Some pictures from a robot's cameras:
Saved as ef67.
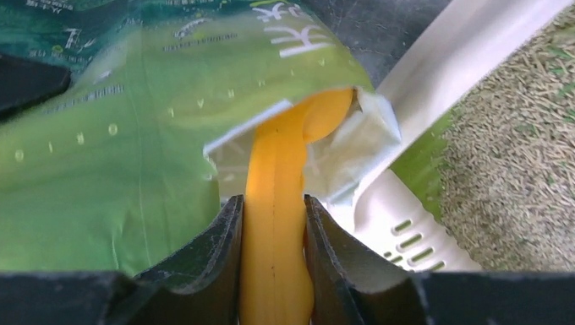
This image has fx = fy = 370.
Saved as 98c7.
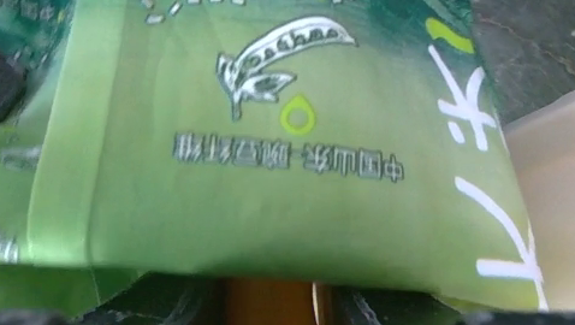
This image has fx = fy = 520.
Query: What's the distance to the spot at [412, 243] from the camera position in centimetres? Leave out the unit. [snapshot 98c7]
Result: 8.7
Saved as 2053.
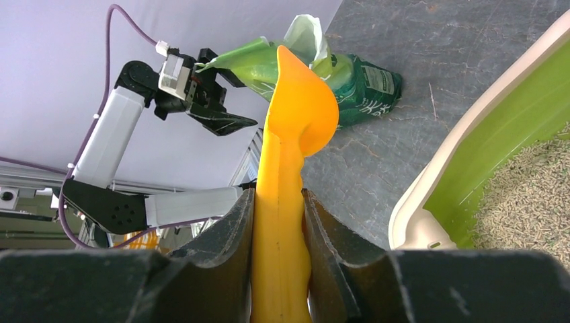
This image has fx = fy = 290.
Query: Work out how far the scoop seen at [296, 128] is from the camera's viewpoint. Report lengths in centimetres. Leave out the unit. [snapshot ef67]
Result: 15.7
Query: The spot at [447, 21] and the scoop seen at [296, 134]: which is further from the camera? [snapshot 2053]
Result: spot at [447, 21]
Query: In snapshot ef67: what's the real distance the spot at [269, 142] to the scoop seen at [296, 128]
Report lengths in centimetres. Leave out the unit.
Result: 1.6
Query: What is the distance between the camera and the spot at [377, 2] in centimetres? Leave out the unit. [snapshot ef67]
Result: 28.9
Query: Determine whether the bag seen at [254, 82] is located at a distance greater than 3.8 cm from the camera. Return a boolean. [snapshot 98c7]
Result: True
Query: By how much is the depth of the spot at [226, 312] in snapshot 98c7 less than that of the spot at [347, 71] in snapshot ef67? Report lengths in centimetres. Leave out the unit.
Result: 6.6
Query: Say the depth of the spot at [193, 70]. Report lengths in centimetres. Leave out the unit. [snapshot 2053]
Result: 50.4
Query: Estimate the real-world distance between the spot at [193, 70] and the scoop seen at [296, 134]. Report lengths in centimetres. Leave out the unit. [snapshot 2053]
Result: 40.5
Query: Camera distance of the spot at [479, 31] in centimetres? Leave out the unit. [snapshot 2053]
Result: 42.4
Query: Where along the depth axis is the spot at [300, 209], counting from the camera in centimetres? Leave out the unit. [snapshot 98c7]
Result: 8.3
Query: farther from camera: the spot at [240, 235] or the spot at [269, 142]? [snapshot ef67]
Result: spot at [269, 142]
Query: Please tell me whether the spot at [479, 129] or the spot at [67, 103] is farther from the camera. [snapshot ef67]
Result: spot at [479, 129]
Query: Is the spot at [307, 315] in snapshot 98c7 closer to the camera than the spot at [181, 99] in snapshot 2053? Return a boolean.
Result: True
